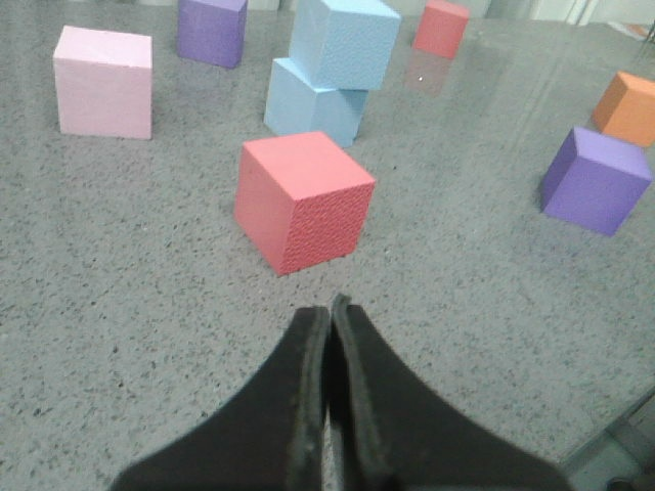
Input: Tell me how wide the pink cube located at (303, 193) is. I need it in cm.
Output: My estimate is 9.2cm.
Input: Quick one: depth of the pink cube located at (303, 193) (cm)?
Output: I'd estimate 27.9cm.
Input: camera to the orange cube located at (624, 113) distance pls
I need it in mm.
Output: Somewhere near 601mm.
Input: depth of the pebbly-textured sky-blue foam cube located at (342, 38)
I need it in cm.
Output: 37.0cm.
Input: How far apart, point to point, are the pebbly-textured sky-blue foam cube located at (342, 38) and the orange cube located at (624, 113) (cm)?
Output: My estimate is 41.2cm.
